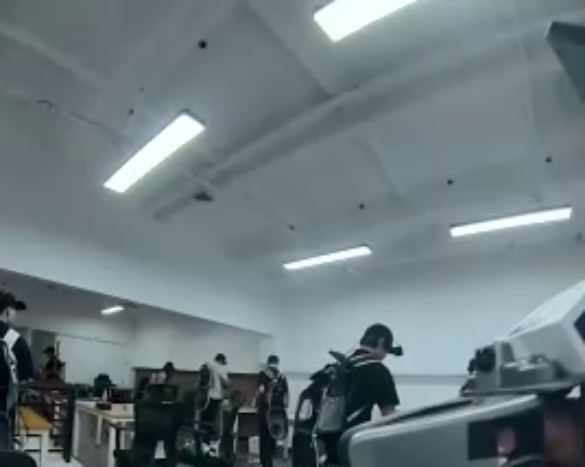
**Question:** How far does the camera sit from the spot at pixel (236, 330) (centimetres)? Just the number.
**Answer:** 530

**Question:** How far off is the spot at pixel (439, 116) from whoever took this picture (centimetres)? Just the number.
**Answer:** 303

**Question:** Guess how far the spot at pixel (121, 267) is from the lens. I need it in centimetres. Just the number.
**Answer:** 373

